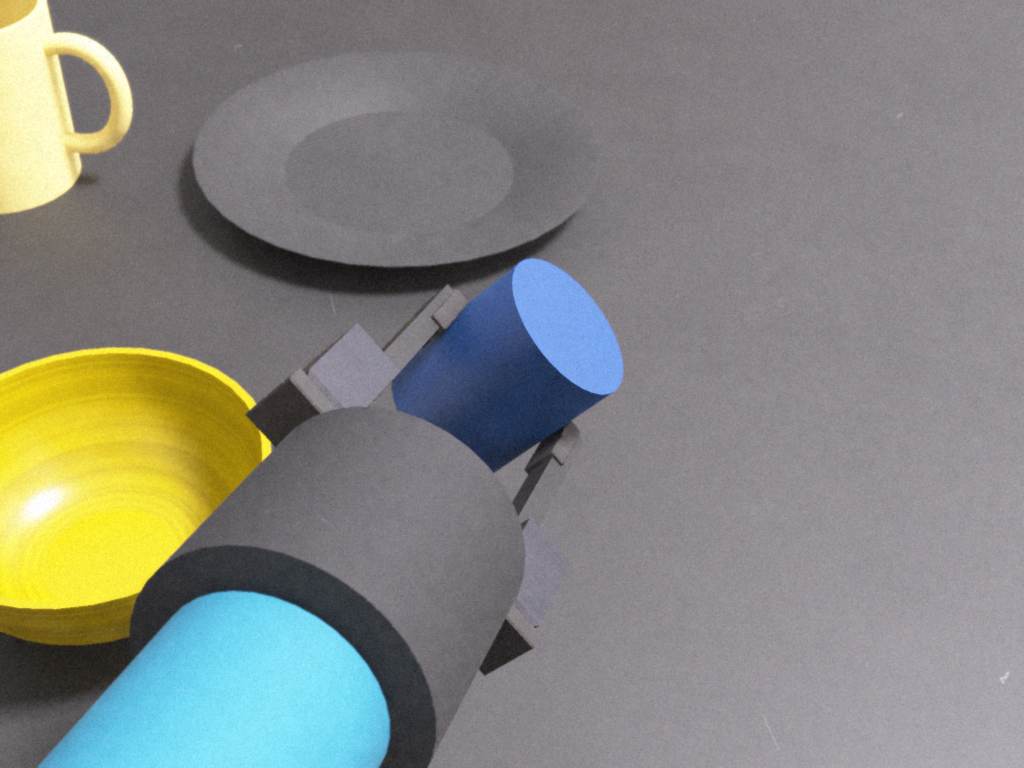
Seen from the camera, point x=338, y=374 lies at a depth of 0.315 meters.
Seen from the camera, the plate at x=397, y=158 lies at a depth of 0.685 meters.
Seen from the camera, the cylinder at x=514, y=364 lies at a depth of 0.364 meters.
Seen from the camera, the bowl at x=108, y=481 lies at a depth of 0.494 meters.
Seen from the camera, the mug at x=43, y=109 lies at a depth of 0.621 meters.
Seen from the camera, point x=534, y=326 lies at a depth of 0.364 meters.
